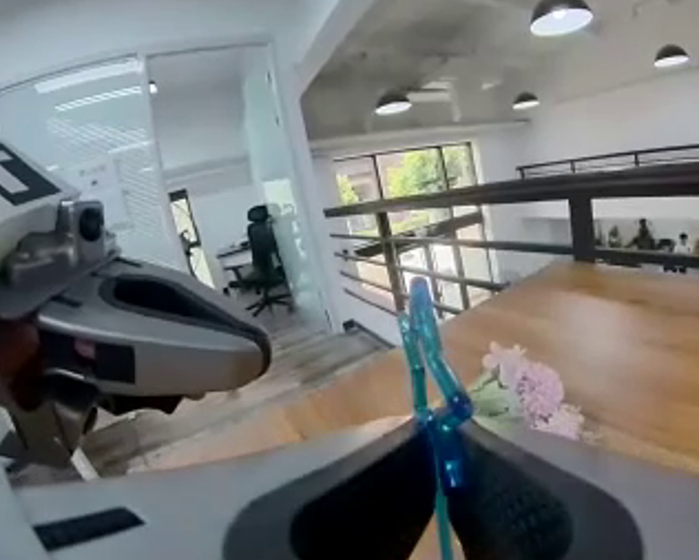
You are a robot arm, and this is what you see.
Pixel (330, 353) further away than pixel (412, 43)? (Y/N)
N.
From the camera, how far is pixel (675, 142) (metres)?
3.40
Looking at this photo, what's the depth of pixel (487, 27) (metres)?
3.98
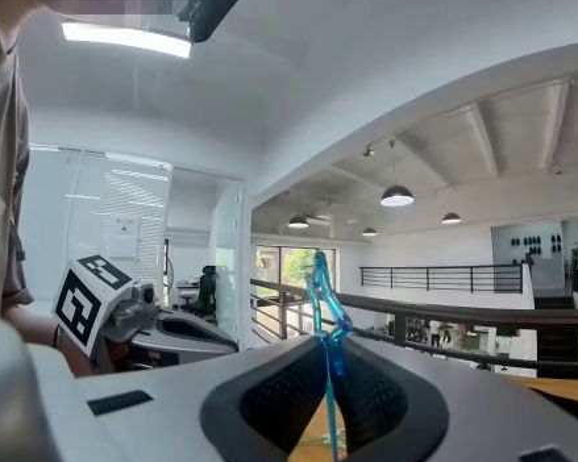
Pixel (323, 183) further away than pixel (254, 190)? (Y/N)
Y.
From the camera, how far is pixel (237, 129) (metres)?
2.64
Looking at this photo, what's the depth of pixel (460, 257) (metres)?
4.34
